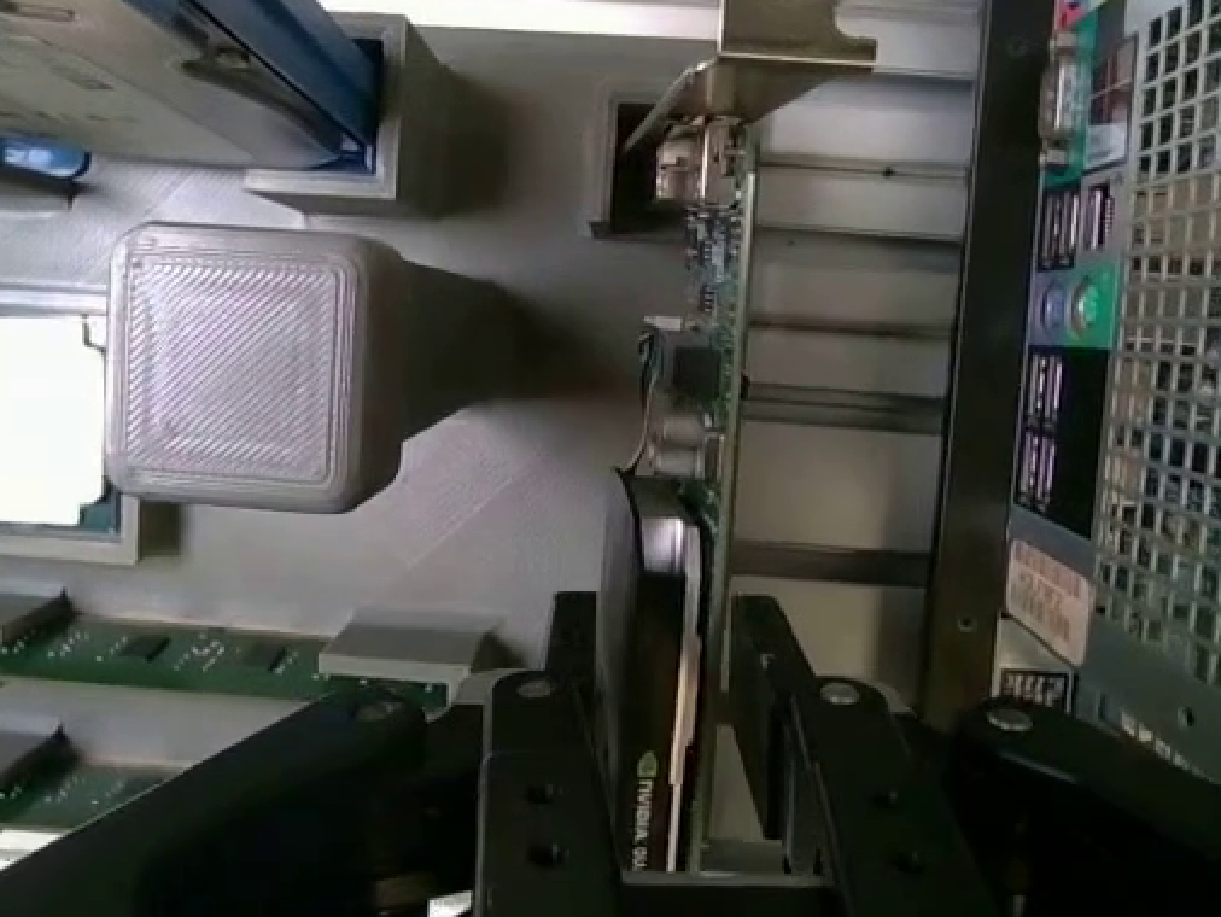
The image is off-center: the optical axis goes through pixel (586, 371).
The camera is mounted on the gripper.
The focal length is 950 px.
Using the camera axes x forward, y left, z up, what are the x, y, z coordinates of the square processor chip in inches?
Answer:
(9.0, 5.4, -0.4)
